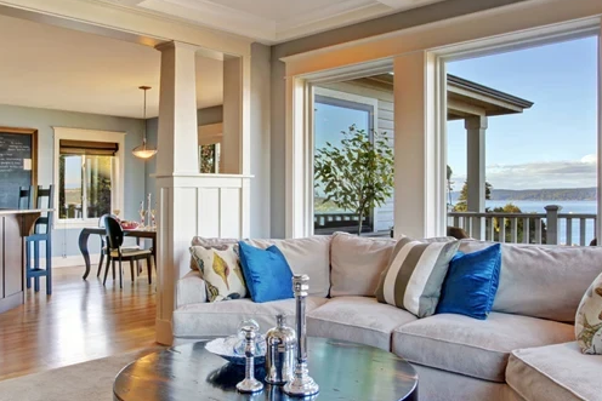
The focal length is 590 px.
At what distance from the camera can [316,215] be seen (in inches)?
208

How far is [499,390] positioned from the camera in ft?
9.28

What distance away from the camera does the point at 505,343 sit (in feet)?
9.40

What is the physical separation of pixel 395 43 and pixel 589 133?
1452 millimetres

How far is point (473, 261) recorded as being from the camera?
3.42 meters

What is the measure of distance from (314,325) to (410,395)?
4.20 ft

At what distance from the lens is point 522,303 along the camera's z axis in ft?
11.2

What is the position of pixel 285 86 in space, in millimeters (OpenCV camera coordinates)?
(-148, -1001, 5167)

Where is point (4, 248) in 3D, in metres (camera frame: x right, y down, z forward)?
(-2.85, 0.47, 5.29)

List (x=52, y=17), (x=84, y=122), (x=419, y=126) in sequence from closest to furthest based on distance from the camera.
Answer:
1. (x=52, y=17)
2. (x=419, y=126)
3. (x=84, y=122)

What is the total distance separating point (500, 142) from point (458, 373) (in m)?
1.85

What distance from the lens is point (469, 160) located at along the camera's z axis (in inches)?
172

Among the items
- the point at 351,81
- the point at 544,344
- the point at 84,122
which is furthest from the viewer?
the point at 84,122

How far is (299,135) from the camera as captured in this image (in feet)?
16.9

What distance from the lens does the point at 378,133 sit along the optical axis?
5719mm

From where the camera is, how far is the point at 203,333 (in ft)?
11.7

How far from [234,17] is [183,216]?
1641 millimetres

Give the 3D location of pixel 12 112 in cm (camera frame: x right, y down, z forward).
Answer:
(-432, -133, 827)

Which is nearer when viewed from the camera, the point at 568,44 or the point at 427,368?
the point at 427,368

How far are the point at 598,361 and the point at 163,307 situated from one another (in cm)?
301

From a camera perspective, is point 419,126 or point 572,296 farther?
point 419,126

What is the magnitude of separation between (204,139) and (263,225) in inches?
161
